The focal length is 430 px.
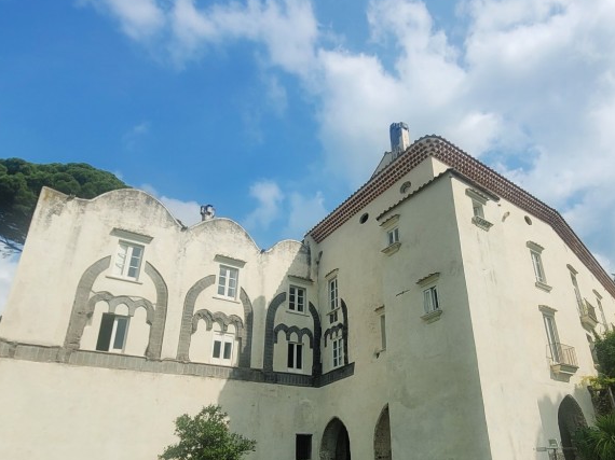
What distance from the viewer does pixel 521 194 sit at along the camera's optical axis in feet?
59.5

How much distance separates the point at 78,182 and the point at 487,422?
30.4 m

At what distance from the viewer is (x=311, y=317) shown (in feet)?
71.8

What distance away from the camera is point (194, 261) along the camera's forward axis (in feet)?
68.1

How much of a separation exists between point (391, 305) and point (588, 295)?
14.1 meters

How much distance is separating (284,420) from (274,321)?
4.70 meters

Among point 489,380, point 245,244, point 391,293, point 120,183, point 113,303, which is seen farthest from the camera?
point 120,183

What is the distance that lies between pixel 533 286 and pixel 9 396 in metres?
19.0

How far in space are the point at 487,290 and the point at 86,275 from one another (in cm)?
1535

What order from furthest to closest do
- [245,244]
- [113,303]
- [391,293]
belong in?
[245,244]
[113,303]
[391,293]

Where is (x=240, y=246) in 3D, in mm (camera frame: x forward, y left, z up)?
(22125, 3011, -1033)

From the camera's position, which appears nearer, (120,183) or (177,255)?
(177,255)

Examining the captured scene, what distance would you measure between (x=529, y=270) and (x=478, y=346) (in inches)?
248

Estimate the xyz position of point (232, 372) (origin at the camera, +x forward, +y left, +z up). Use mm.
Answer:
(18860, 3086, -6360)

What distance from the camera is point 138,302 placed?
1894cm

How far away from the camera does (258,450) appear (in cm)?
1755

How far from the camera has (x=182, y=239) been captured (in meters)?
21.0

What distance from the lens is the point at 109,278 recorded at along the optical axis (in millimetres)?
18994

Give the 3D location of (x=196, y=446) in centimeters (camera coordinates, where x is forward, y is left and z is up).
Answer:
(1369, 341, -703)

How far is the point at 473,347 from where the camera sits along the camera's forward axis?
38.0 feet

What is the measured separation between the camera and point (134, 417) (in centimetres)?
1652

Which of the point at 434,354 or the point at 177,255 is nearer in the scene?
the point at 434,354

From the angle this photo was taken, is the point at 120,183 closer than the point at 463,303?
No
